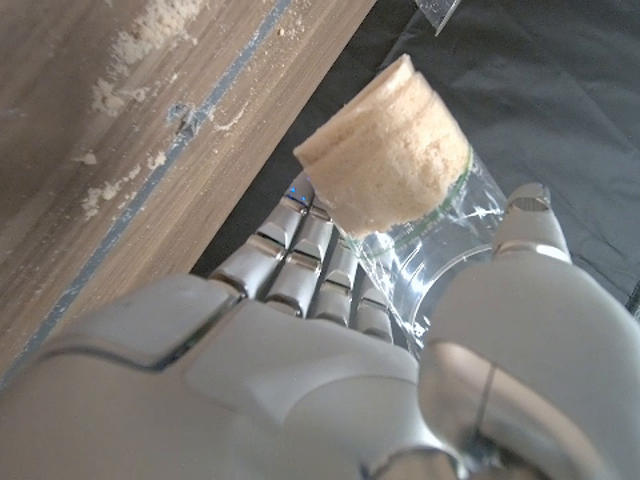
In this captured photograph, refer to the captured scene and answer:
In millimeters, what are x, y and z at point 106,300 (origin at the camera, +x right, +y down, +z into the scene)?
(-203, 55, 324)

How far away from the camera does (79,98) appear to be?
0.538 ft

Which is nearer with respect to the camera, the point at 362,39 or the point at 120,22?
the point at 120,22

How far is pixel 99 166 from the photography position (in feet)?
0.665

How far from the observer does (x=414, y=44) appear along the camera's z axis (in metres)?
0.560

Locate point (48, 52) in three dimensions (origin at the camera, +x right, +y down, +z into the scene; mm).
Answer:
(-106, -69, 140)

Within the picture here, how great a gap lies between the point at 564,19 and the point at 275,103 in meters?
0.686

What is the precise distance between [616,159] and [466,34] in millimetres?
445

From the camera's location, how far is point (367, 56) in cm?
54.9

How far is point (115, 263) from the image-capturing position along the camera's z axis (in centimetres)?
29.3

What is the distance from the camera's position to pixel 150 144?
233 millimetres

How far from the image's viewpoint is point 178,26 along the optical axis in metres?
0.188

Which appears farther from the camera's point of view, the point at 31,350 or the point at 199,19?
the point at 31,350

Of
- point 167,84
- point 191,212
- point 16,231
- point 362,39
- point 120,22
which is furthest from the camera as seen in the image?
point 362,39

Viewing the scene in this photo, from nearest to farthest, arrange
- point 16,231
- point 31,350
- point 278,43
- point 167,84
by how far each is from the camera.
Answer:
point 16,231 < point 167,84 < point 31,350 < point 278,43

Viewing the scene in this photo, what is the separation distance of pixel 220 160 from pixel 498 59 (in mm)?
589

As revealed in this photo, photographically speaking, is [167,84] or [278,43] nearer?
[167,84]

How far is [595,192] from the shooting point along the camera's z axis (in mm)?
587

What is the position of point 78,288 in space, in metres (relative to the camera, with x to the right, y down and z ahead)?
(-0.186, 0.036, 0.266)

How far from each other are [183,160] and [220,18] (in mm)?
116

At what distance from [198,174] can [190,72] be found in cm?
12.2

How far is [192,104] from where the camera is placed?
249mm

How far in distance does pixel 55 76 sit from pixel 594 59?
91.4 centimetres
